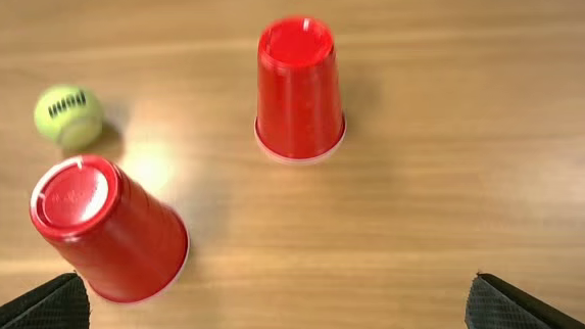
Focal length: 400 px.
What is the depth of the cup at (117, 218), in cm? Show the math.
True size ≈ 6.9 cm
Endpoints: (72, 264), (144, 192)
Size in pixels = sqrt((144 - 72)^2 + (264 - 192)^2) = 102 px
Distance = focal length * true size / size in pixels = 400 * 6.9 / 102 = 27.1 cm
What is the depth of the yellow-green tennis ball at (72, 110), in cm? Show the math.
True size ≈ 5.9 cm
Endpoints: (56, 142), (83, 89)
Size in pixels = sqrt((83 - 56)^2 + (142 - 89)^2) = 59 px
Distance = focal length * true size / size in pixels = 400 * 5.9 / 59 = 40.0 cm
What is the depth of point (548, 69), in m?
0.44
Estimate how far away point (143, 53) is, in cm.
50.1
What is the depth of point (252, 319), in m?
0.32
